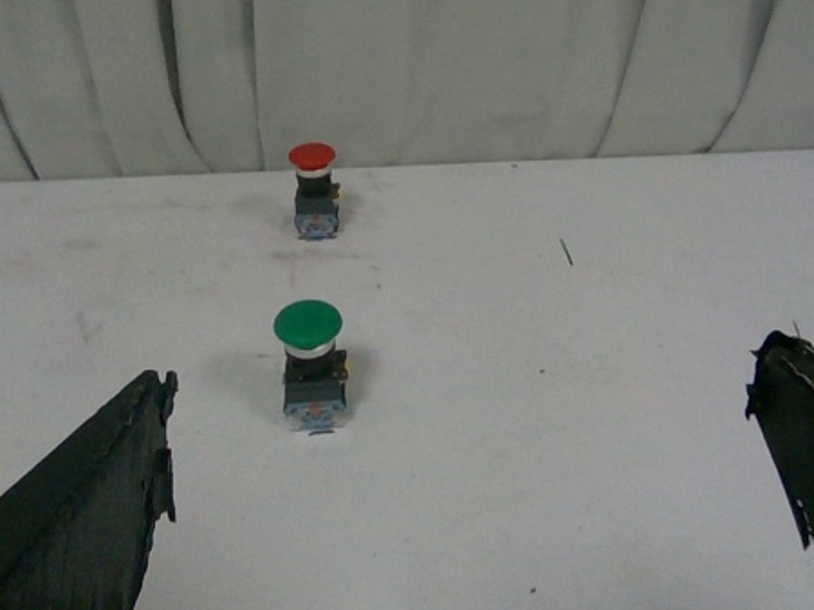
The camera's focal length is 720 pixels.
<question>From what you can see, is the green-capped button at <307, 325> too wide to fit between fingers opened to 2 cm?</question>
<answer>yes</answer>
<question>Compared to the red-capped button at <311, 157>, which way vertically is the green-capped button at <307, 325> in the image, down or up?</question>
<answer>down</answer>
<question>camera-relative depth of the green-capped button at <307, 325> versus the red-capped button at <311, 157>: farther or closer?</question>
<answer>closer</answer>
